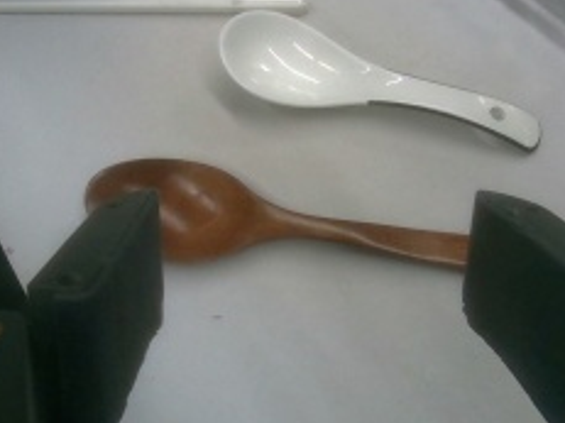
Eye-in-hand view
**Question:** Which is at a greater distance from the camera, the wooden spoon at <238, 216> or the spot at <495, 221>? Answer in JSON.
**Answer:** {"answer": "wooden spoon at <238, 216>"}

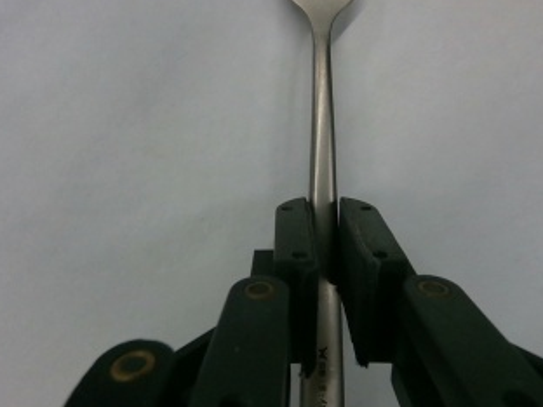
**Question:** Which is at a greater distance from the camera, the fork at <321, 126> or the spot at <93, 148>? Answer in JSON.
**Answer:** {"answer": "spot at <93, 148>"}

